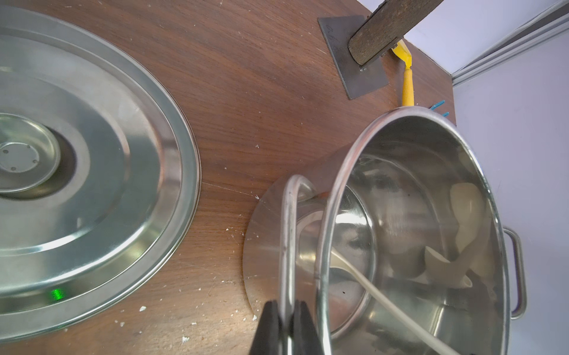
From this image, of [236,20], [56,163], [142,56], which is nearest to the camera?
[56,163]

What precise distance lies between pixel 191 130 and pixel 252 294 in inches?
7.94

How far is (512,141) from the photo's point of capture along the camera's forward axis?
1.909 ft

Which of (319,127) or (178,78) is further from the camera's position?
(319,127)

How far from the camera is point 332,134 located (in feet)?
1.205

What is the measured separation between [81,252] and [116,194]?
54 millimetres

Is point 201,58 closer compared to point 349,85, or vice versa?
point 201,58

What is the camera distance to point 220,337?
229mm

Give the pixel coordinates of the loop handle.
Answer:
(288,233)

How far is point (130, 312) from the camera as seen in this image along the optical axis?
194 mm

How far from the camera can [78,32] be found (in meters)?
0.197

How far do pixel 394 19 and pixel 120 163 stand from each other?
0.432 metres

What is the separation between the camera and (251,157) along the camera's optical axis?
10.99 inches

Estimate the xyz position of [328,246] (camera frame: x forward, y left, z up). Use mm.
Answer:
(111, -24, -31)

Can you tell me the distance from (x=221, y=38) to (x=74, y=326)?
1.140ft

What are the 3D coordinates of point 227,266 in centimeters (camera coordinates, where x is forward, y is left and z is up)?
(24.5, 7.0, -9.3)

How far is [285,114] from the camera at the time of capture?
319mm

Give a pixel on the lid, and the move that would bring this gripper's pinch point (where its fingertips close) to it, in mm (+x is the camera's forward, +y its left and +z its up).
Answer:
(172,129), offset (133, 129, 112)

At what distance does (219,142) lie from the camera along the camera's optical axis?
0.261m
